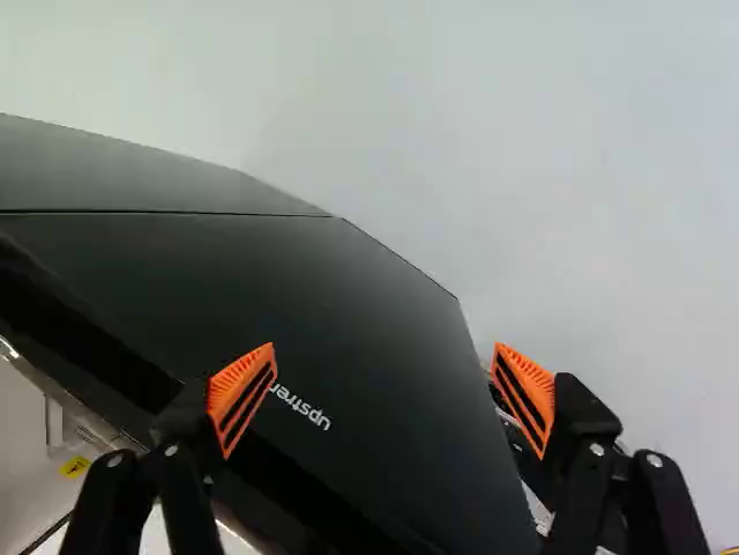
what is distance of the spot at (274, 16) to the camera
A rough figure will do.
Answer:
Looking through the camera, the spot at (274, 16) is about 797 mm away.
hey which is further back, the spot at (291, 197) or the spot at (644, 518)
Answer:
Out of the spot at (291, 197) and the spot at (644, 518), the one further from the camera is the spot at (291, 197).
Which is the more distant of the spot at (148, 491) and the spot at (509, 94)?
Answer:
Between the spot at (148, 491) and the spot at (509, 94), the more distant from the lens is the spot at (509, 94).
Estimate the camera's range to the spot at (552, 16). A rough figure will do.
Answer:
The z-distance from the camera to the spot at (552, 16) is 682 mm.
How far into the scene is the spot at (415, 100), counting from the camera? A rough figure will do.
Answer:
Along the camera's viewing axis, the spot at (415, 100) is 781 mm out.
